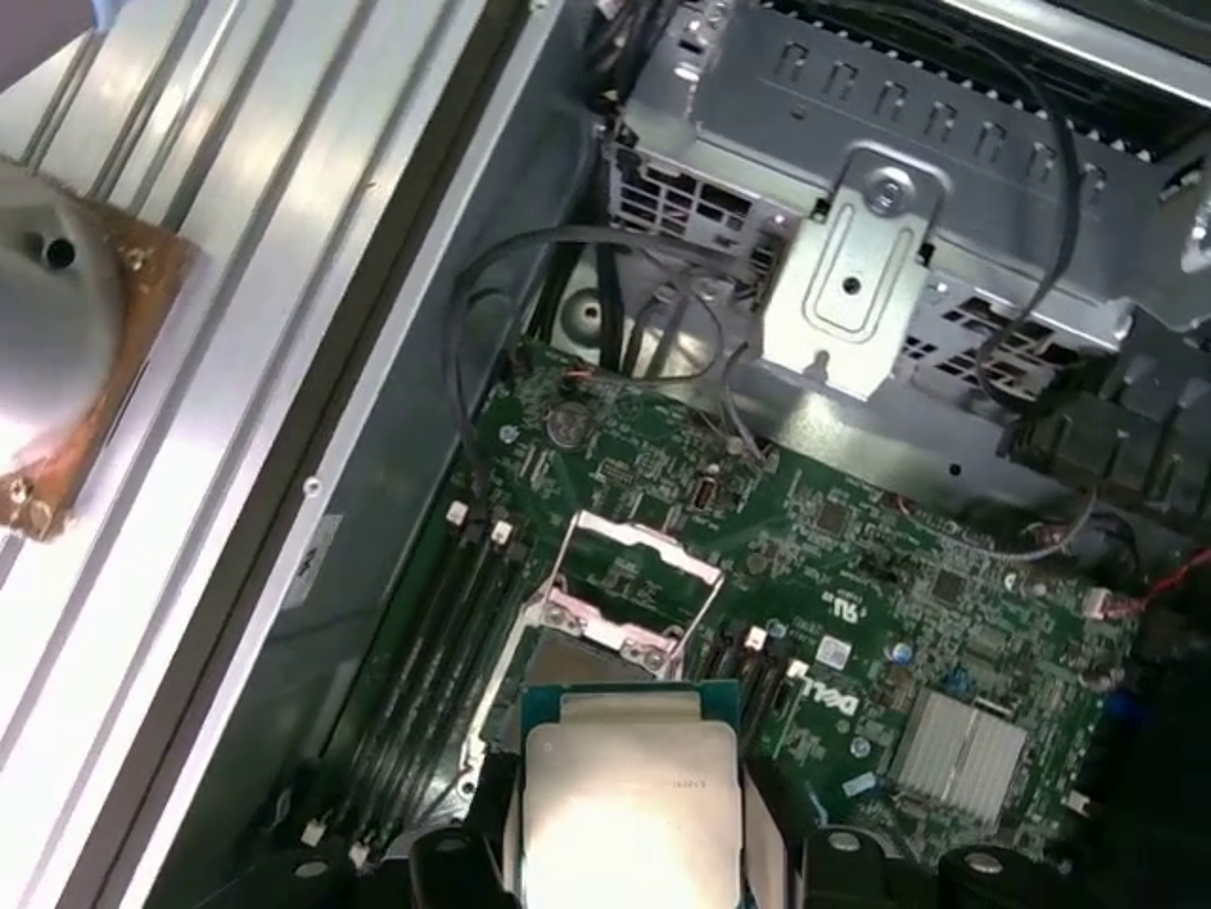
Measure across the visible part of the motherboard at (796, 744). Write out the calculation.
Actual span ≈ 30.0 cm
Endpoints: (402, 580), (1047, 848)
Apparent span = √((1047 - 402)² + (848 - 580)²) = 698 px
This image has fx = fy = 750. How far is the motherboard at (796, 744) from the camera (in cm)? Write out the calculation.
Distance = focal length × actual span / apparent span = 750 × 30.0 / 698 = 32.2 cm
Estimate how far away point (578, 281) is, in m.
0.360
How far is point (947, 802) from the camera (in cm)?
31.2
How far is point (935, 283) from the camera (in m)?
0.266
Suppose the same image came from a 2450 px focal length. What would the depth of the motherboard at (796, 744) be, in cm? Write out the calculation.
Distance = focal length × actual span / apparent span = 2450 × 30.0 / 698 = 105.3 cm
